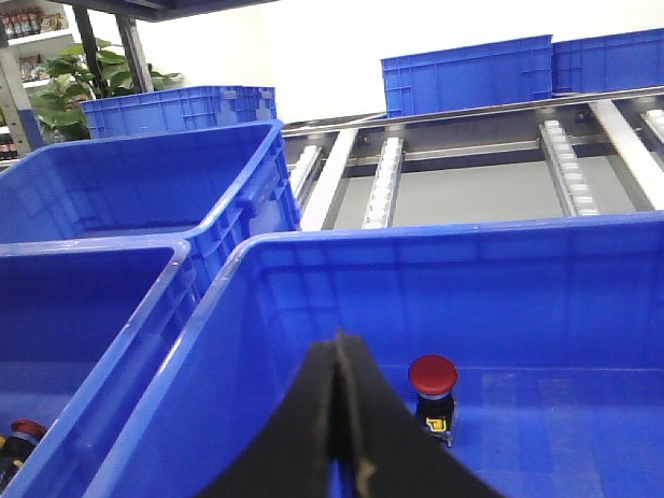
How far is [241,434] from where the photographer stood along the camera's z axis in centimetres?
44.5

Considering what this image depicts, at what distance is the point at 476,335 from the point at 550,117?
2.301 feet

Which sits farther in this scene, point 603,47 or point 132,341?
point 603,47

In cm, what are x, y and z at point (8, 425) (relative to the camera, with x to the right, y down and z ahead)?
(-34.5, 18.8, 57.1)

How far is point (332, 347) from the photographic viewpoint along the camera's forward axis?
0.360 feet

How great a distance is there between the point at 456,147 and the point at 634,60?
87.9 centimetres

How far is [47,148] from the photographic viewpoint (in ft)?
2.841

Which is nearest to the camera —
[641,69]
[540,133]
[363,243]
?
[363,243]

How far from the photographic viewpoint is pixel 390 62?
4.667 feet

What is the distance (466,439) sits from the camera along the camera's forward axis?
1.528ft

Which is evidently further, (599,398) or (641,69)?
(641,69)

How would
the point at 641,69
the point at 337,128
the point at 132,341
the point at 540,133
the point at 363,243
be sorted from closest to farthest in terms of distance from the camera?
1. the point at 132,341
2. the point at 363,243
3. the point at 540,133
4. the point at 337,128
5. the point at 641,69

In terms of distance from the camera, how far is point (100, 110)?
162.9 cm

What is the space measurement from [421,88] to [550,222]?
108.3 cm

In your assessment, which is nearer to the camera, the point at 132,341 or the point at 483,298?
the point at 132,341

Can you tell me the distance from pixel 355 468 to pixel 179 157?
2.669ft

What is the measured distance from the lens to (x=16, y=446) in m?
0.504

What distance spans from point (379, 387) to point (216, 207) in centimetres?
49.4

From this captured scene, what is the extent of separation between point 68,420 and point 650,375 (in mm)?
472

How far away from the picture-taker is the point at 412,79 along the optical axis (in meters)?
1.423

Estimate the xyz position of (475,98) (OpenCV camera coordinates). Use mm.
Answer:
(381, -401, 1410)

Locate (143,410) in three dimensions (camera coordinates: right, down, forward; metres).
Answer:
(-0.118, 0.101, 0.335)

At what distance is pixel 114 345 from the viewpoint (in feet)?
1.300
